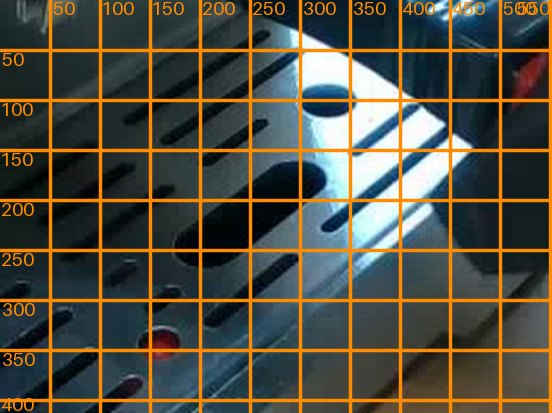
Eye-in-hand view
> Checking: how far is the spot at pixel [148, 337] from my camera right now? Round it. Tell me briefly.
It's about 0.35 m away.
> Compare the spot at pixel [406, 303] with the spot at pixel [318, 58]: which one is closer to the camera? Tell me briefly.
It looks like the spot at pixel [406, 303] is nearer.
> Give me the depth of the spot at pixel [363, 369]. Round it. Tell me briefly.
0.36 m, roughly.
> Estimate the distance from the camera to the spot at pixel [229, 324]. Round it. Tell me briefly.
Estimated at 0.35 m.
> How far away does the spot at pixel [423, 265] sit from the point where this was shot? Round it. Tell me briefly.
It's about 0.37 m away.
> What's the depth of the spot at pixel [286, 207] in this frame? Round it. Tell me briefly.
Approximately 0.39 m.
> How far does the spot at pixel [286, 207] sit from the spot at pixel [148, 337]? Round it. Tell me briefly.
Roughly 0.07 m in a straight line.
